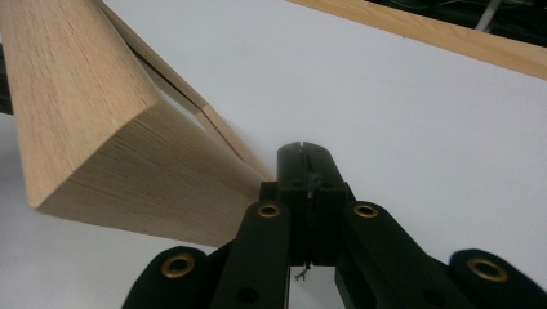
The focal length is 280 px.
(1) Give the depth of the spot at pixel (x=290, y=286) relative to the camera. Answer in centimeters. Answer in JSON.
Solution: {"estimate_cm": 14.3}
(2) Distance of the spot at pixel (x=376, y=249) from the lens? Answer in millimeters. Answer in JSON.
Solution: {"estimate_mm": 59}
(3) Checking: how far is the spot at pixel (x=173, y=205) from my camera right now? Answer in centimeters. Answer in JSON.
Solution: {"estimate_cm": 7.5}
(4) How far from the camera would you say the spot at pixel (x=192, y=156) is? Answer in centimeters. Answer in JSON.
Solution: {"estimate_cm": 6.9}
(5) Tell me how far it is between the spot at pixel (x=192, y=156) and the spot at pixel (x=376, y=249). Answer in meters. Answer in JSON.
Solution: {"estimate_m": 0.047}
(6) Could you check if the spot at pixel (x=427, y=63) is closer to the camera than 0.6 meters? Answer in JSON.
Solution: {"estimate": true}
